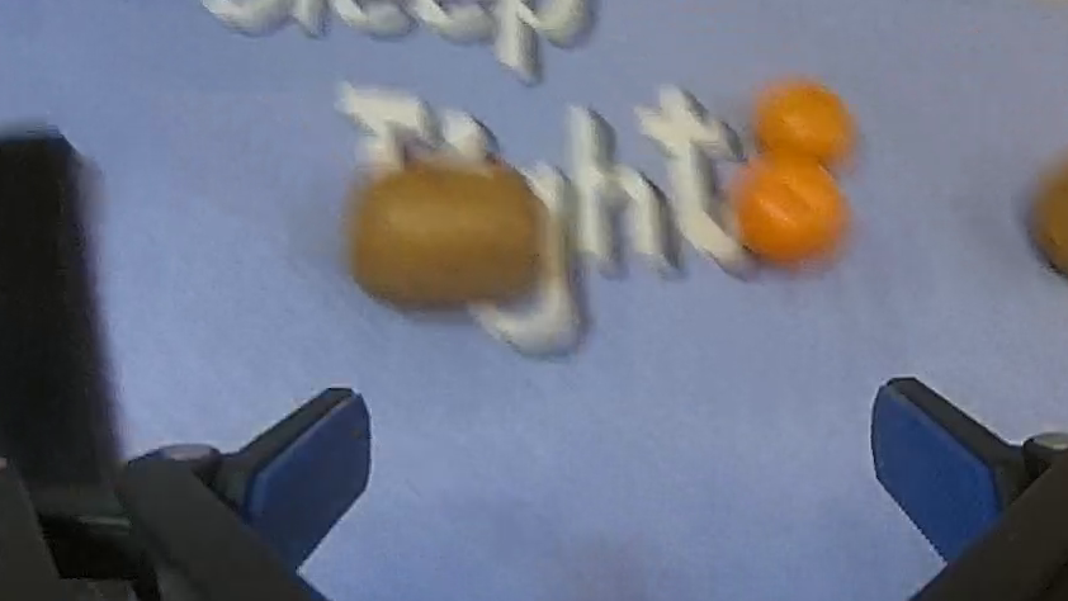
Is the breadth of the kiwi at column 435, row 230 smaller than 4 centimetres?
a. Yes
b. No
b.
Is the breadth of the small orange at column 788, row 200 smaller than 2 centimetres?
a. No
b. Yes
a.
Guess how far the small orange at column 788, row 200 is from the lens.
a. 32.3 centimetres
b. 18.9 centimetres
a.
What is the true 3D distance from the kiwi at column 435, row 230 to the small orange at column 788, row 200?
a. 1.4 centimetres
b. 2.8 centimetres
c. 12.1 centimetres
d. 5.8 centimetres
c.
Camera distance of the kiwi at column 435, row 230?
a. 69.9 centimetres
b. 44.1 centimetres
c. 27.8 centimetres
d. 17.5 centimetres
c.
